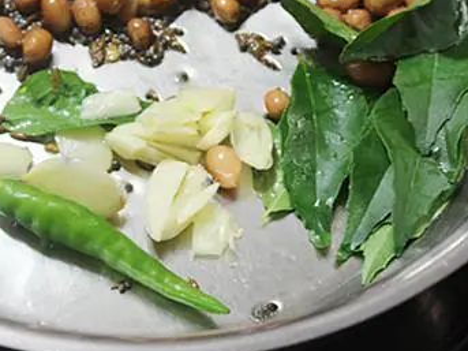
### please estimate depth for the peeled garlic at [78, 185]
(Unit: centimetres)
45.5 centimetres or so.

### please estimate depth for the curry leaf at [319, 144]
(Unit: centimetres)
46.1 centimetres or so.

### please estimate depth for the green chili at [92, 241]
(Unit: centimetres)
44.2 centimetres or so.

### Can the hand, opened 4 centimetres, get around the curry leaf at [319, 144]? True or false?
True

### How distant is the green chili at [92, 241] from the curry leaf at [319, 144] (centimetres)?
Around 6.7 centimetres, point to point.

